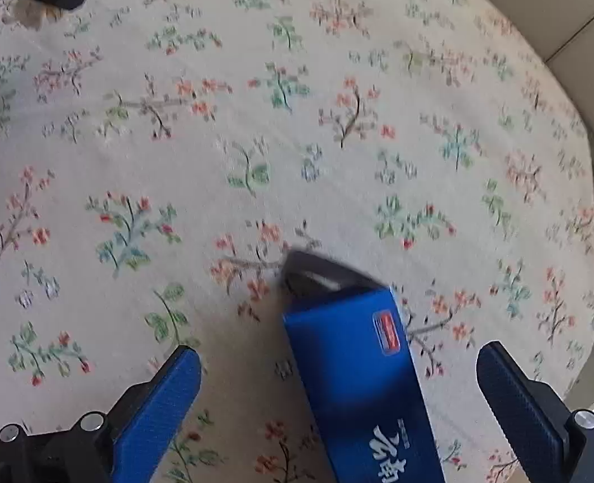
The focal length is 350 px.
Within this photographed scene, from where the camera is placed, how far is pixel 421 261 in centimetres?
19.1

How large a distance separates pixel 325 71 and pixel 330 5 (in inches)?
3.58

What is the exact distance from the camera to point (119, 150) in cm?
17.8

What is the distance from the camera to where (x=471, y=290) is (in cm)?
19.2

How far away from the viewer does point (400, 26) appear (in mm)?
255

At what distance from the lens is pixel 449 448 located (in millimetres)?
157

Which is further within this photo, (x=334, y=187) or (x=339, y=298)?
(x=334, y=187)

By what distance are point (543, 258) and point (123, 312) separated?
281 millimetres

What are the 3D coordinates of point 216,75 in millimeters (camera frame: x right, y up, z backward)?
(-56, 110, -207)

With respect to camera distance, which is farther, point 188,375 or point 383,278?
point 383,278

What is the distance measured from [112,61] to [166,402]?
226 millimetres

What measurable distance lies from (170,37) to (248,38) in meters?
0.06

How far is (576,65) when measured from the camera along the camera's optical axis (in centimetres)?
57.2

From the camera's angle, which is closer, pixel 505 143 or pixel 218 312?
pixel 218 312

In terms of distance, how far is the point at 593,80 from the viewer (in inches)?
21.75

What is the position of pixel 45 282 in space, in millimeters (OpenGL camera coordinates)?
(-136, -20, -147)

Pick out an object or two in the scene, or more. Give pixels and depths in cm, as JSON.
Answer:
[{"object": "blue carton", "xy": [366, 415], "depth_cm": 10.5}]

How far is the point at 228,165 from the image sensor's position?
0.19 metres
